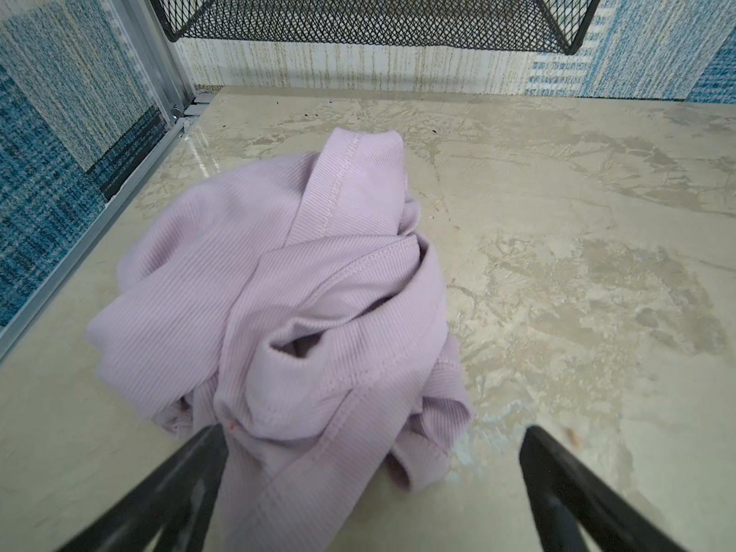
Tell me whether the surface at 689,267 is closer to the camera than the surface at 242,379. Nope.
How long would a straight line from the surface at 395,350 to the cloth at 290,286 be, in centimeters? 5.5 cm.
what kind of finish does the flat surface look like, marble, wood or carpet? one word marble
From this vantage point, how far off is the cloth at 290,286, in centimeters? 14.4 cm.
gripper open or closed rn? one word open
closest to cam between the surface at 239,230 and the surface at 379,51? The surface at 239,230.
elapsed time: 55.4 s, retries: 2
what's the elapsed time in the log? The elapsed time is 55.4 s.
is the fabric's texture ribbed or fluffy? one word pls ribbed
